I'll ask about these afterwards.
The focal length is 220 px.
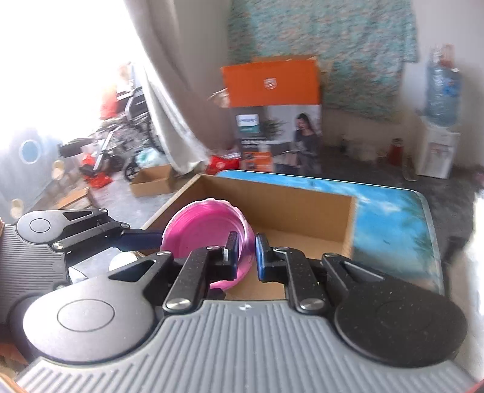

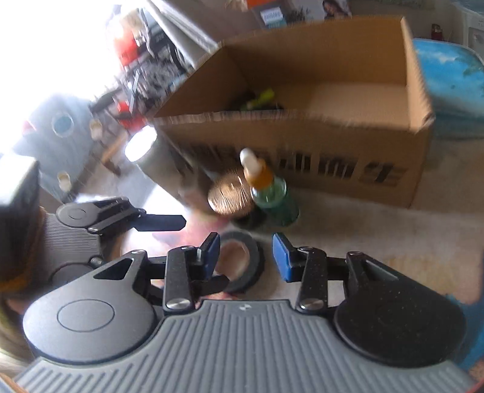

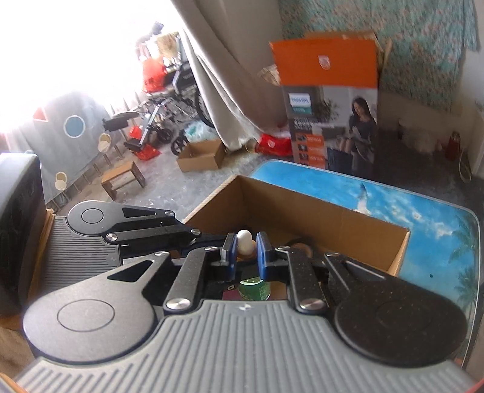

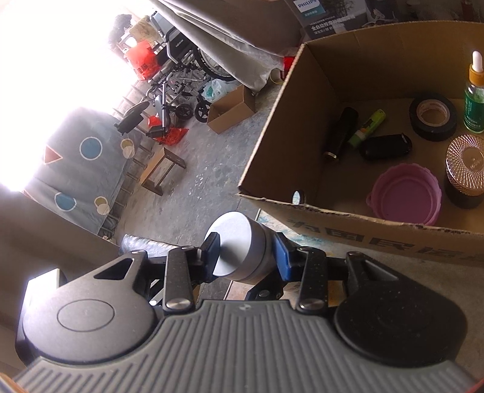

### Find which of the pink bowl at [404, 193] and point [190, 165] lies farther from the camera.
Point [190, 165] is the more distant one.

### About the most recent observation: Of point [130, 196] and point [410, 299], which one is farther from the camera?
Point [130, 196], I'd say.

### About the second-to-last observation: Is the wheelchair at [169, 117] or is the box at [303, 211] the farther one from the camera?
The wheelchair.

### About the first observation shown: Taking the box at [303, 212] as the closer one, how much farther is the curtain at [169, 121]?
by 99.8 cm

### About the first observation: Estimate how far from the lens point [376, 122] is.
I'd estimate 135.0 cm.

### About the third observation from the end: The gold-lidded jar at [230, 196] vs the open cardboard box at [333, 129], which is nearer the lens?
Going with the open cardboard box.

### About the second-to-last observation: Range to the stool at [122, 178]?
The depth is 161.6 cm.

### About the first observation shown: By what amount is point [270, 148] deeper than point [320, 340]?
Roughly 109.5 cm.

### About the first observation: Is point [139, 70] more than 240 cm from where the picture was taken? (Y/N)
N

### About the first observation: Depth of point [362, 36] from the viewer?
Approximately 103.2 cm.

